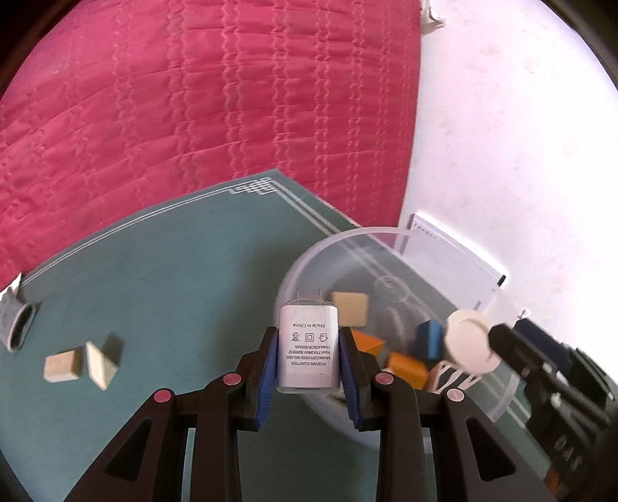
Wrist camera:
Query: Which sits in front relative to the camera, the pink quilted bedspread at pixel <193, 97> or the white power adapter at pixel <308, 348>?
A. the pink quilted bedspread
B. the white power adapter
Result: B. the white power adapter
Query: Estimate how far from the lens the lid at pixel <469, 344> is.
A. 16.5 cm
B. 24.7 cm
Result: A. 16.5 cm
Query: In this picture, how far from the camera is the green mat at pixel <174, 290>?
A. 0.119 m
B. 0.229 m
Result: B. 0.229 m
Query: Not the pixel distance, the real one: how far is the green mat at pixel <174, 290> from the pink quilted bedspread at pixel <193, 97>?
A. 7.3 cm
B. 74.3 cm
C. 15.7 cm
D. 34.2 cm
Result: D. 34.2 cm
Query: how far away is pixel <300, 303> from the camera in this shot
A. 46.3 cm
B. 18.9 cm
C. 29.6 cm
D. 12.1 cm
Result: D. 12.1 cm
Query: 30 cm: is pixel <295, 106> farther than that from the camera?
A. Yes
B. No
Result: A. Yes
